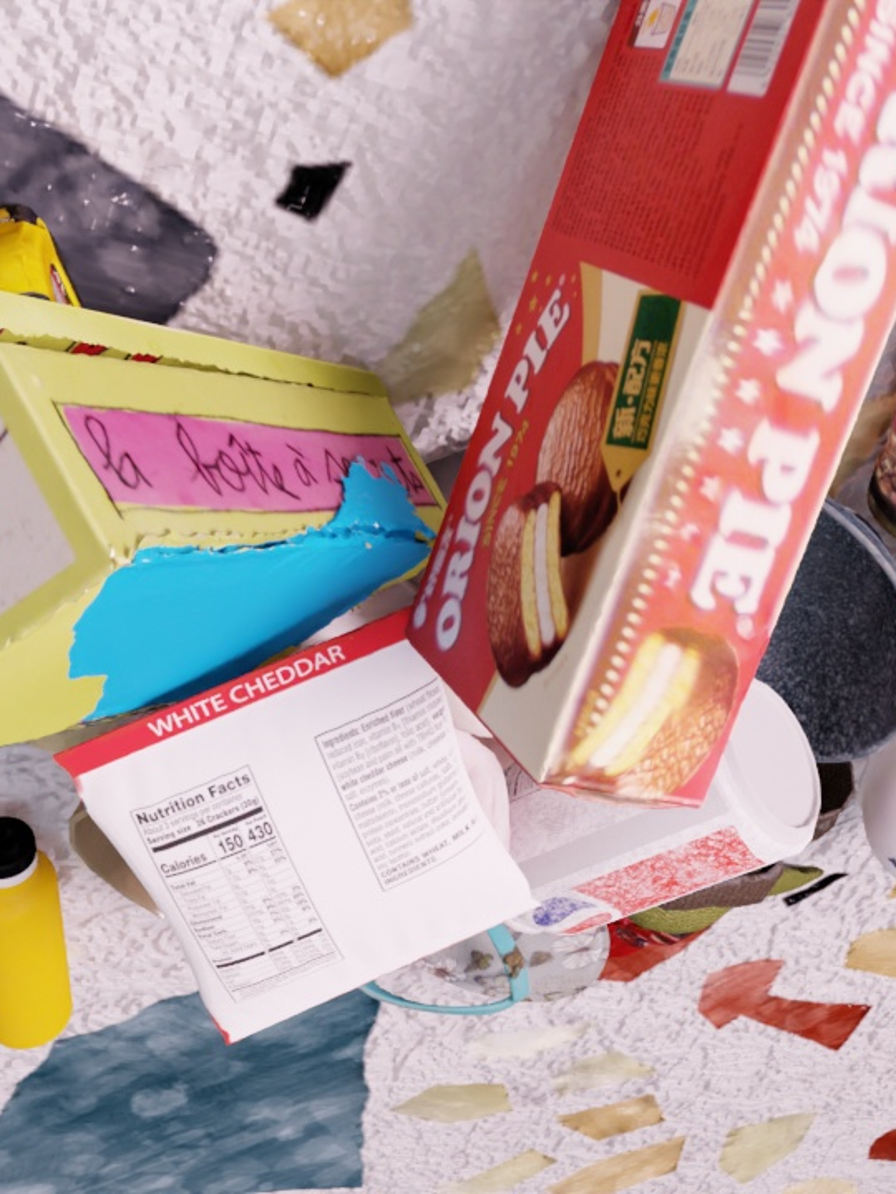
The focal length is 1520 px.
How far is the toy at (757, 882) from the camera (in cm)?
73.0
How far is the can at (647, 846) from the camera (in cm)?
62.7
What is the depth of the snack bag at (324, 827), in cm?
53.9
